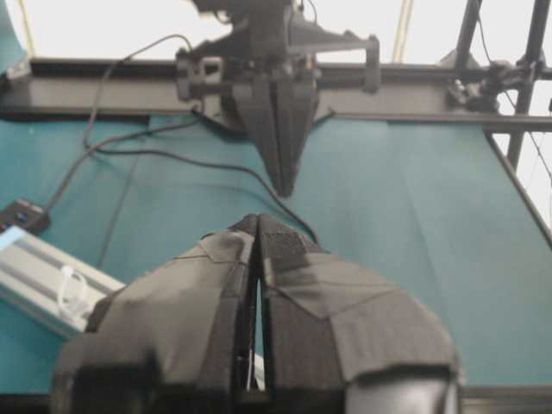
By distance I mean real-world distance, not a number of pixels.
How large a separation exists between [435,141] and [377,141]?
80 mm

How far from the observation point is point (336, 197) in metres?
0.638

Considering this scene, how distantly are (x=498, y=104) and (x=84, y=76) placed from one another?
0.633m

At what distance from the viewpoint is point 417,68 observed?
89.8 centimetres

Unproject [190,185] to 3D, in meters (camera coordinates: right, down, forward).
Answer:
(-0.088, -0.022, 0.646)

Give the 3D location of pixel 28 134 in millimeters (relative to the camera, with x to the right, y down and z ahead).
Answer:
(-311, -90, 723)

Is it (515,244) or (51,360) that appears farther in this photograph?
(515,244)

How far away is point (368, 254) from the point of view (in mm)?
565

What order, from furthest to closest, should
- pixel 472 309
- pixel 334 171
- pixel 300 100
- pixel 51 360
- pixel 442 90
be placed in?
pixel 442 90, pixel 334 171, pixel 472 309, pixel 51 360, pixel 300 100

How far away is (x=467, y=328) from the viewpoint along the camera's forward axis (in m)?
0.494

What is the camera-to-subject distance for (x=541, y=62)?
2.631 feet

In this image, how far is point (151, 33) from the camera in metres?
1.498

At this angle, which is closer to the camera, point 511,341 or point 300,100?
point 300,100

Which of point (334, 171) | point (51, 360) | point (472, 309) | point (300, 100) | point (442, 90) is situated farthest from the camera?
point (442, 90)

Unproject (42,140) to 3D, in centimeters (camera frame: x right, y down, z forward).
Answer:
(-28.9, -8.2, 71.2)

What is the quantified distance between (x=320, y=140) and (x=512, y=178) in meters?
0.245

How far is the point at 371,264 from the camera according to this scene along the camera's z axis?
0.553m

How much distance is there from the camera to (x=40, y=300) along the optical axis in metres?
0.474

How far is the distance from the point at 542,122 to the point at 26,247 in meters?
0.683

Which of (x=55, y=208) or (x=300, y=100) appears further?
(x=55, y=208)

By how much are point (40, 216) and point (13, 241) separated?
0.046 meters

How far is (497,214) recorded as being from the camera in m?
0.623

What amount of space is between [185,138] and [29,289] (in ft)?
1.011
